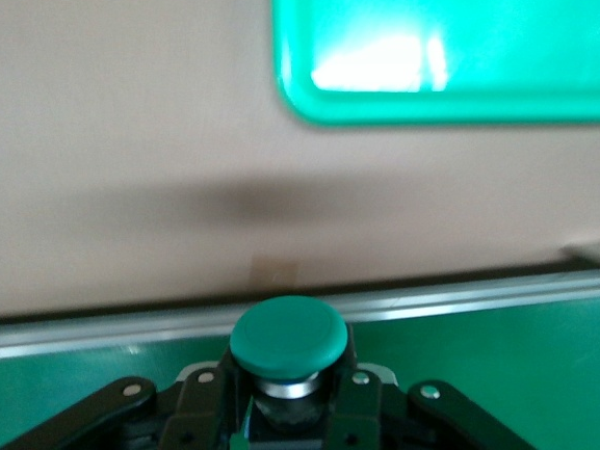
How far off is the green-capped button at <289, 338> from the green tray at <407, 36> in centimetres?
The Euclidean distance from the green tray at <407, 36> to the green-capped button at <289, 338> measures 18.2 cm.
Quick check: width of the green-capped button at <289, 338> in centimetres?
The green-capped button at <289, 338> is roughly 3.6 cm across.
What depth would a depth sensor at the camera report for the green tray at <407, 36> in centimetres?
The green tray at <407, 36> has a depth from the camera of 22.9 cm.
